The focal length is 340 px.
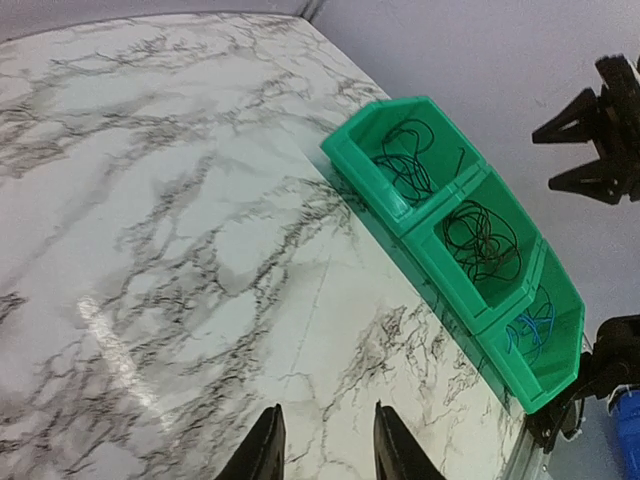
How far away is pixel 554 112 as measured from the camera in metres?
0.415

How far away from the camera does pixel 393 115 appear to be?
0.359m

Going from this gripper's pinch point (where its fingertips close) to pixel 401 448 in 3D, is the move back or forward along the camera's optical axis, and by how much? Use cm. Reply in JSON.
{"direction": "back", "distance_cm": 2.5}

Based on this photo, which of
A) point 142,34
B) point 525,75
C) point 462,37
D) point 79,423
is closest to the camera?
point 79,423

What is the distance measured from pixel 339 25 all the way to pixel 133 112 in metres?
0.483

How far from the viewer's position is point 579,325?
0.330m

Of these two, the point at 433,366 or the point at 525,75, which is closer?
the point at 433,366

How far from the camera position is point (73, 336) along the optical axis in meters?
0.163

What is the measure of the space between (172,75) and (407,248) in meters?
0.306

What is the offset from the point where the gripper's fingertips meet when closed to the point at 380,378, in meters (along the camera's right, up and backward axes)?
(0.043, -0.053, -0.164)

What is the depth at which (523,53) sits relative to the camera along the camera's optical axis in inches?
15.90

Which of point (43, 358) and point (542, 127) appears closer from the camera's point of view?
point (43, 358)

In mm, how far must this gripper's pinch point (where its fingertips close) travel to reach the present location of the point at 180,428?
131

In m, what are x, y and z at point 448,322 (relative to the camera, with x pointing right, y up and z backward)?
(0.126, -0.077, -0.327)

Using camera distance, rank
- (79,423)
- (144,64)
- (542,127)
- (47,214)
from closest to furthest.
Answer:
(79,423) → (47,214) → (542,127) → (144,64)

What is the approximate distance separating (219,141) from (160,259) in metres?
0.134

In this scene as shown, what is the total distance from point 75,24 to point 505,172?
668 mm

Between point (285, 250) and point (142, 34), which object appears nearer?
point (285, 250)

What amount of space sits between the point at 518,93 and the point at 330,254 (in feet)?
1.367

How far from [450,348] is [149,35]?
0.500m

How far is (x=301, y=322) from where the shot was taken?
249 mm

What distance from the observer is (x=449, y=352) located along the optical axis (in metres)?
0.307

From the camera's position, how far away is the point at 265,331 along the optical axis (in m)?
0.231

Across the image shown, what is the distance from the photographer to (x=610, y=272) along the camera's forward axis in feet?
1.453

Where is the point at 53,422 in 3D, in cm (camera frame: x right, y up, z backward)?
(-15.7, -10.1, -13.2)

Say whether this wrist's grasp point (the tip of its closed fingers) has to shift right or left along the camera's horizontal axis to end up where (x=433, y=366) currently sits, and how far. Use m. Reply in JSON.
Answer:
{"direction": "right", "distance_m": 0.098}

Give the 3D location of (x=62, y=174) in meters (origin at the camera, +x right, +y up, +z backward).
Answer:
(-0.204, 0.056, -0.202)
